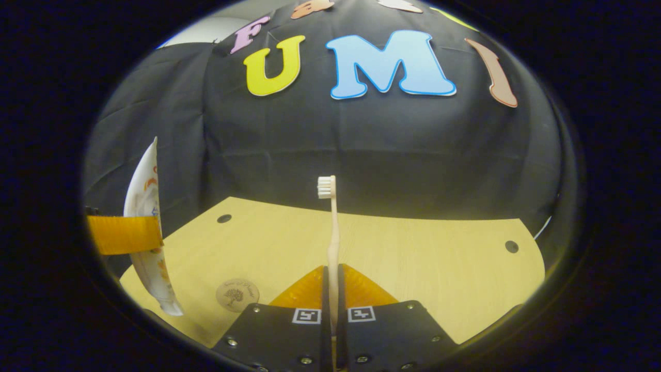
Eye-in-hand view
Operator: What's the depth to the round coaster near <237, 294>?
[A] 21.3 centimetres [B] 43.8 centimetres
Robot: A
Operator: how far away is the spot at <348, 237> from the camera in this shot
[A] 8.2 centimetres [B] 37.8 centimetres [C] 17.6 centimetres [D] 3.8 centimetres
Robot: B
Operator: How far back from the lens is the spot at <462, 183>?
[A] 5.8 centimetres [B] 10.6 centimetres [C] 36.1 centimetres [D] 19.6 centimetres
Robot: C
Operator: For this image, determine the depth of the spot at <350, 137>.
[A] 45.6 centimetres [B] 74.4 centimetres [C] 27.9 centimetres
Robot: A
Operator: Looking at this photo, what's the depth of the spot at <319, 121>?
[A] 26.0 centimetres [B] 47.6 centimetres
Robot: B
